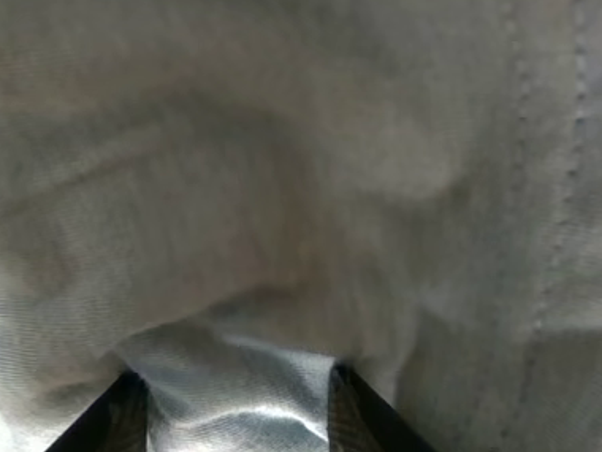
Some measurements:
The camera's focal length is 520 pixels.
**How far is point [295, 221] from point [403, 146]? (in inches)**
0.7 inches

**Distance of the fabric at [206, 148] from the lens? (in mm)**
73 millimeters

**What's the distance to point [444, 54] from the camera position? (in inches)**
2.7 inches

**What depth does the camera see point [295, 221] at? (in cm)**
7.9 centimeters

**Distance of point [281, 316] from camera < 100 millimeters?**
Yep

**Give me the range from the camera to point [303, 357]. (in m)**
0.087 meters

